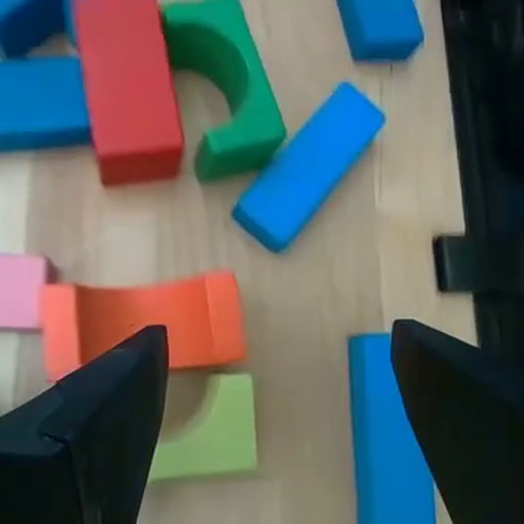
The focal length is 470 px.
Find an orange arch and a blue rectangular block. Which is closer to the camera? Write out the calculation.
Orange arch: at (92, 315), depth ≈ 14.9 cm
Blue rectangular block: at (383, 29), depth ≈ 20.4 cm
Depths: 14.9 < 20.4
Closer: orange arch
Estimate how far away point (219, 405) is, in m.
0.144
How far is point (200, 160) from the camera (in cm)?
17.6
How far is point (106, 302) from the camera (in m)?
0.157
